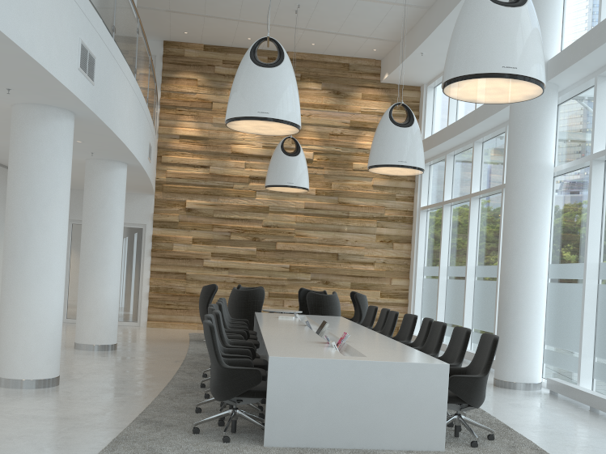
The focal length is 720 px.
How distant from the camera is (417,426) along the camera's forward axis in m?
5.79

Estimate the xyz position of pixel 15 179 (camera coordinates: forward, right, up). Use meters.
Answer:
(8.04, -3.12, 0.51)

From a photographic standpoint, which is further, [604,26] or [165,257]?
[165,257]

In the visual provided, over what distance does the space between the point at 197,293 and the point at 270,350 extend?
1093 cm

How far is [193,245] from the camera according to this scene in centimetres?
1699

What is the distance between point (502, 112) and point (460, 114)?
141 inches

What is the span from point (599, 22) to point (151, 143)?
8312 millimetres

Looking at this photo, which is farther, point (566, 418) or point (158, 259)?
point (158, 259)

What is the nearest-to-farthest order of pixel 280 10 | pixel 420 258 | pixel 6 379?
pixel 6 379 → pixel 280 10 → pixel 420 258

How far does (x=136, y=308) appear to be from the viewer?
1697 cm

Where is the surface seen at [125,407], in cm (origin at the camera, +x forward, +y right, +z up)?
(710, -175, -179)

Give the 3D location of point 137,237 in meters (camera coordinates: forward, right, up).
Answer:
(17.08, -3.86, -0.26)

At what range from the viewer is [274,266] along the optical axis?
17039mm

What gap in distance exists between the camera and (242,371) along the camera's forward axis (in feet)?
19.1

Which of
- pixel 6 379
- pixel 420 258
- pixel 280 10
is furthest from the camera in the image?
pixel 420 258

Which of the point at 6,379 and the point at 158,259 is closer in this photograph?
the point at 6,379

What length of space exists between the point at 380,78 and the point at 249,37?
128 inches

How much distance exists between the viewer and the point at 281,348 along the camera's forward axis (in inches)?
253

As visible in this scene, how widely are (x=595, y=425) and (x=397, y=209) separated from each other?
33.8 feet

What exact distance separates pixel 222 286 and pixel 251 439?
11.2 metres

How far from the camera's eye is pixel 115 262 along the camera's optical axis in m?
11.9

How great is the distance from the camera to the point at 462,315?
14.3 metres

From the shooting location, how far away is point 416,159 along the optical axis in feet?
35.1
